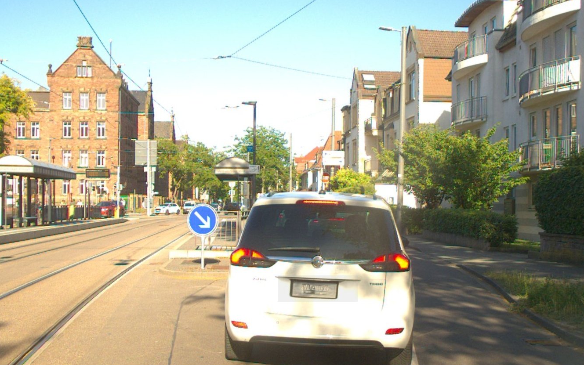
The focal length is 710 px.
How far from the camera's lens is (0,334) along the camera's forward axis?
27.1 ft

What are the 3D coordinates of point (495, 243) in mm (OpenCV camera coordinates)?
(6730, 1928, 23515)

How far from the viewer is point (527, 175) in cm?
3055

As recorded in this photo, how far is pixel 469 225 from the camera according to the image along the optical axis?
2505 cm

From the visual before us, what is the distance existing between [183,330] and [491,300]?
19.2ft

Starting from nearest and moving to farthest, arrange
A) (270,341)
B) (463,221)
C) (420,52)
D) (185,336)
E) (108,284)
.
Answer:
(270,341) < (185,336) < (108,284) < (463,221) < (420,52)

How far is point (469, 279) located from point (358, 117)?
52838 mm

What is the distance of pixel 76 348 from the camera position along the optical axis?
24.5 feet

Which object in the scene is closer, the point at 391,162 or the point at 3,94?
the point at 391,162

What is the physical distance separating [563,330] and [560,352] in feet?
4.68

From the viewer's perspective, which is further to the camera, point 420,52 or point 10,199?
point 420,52

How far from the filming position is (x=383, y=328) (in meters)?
6.10

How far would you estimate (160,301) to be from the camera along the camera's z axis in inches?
432

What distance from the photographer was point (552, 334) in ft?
29.8

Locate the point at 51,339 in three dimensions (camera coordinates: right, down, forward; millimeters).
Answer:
(-2696, 1683, 7898)

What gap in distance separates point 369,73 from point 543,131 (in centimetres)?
4116

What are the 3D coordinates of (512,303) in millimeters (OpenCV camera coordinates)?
(3591, 1881, 11549)

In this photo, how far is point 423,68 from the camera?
165 feet

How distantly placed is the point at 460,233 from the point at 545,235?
719 centimetres

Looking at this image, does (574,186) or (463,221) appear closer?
(574,186)

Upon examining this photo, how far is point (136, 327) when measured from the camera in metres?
8.65

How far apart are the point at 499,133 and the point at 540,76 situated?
7251 mm

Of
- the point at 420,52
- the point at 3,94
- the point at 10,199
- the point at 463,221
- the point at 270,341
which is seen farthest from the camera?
the point at 3,94
